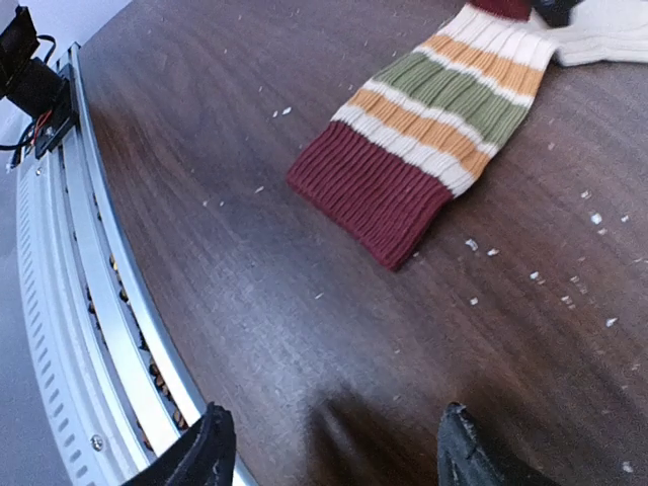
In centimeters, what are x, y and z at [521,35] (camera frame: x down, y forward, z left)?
(-12.1, 15.6, -11.4)

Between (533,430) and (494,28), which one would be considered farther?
(494,28)

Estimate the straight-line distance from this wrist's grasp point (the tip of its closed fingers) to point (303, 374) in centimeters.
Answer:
4.4

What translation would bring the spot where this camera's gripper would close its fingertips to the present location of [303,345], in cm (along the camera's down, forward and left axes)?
(-1.1, 4.6, 1.2)

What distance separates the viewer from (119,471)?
0.442 feet

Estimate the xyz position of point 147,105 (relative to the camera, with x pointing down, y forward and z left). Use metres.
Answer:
(-0.110, 0.239, 0.148)

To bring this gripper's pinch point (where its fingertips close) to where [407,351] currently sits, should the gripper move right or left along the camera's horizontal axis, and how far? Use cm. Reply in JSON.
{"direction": "right", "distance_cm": 2.9}

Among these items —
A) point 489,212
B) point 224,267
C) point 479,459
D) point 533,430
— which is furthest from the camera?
point 224,267

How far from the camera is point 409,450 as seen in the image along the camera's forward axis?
0.368 feet

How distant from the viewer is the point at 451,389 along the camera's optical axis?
0.116 m

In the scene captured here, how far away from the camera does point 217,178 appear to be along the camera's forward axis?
7.26 inches

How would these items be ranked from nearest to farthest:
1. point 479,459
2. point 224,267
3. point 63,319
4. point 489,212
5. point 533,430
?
point 479,459
point 533,430
point 489,212
point 224,267
point 63,319

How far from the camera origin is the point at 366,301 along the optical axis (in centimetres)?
13.8

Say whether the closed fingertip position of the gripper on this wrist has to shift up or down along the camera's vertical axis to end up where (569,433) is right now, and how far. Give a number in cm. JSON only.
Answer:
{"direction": "down", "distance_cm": 2.0}

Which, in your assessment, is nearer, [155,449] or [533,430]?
[533,430]

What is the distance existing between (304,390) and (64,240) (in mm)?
220

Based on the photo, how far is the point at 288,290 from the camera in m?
0.149

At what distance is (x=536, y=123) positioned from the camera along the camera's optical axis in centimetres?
14.2

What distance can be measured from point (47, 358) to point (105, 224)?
109 millimetres

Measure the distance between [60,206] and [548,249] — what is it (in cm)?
34.2

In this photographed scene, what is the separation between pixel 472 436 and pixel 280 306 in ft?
0.322

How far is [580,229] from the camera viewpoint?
0.120 metres

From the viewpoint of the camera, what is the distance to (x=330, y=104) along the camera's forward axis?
0.589 ft

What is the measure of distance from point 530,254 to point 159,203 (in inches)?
7.89

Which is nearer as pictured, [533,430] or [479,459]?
[479,459]

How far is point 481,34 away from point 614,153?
10.2 centimetres

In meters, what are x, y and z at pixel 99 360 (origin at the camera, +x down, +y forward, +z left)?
(0.071, 0.164, 0.136)
